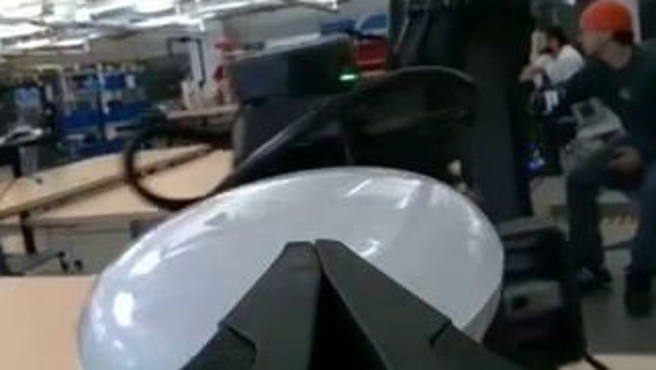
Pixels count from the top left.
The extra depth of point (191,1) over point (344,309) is 5.36 m.
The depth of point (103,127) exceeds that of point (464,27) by 4.47 m.
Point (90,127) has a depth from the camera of 4.97 m.
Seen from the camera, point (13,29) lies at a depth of 5.01 m.
